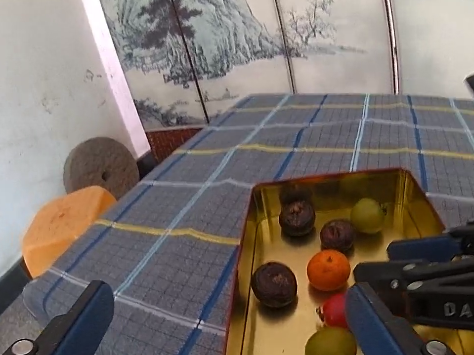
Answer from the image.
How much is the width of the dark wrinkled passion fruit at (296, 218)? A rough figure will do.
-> 4cm
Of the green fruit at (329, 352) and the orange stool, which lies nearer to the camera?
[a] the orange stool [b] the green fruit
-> b
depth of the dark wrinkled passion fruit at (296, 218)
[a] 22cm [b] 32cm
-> b
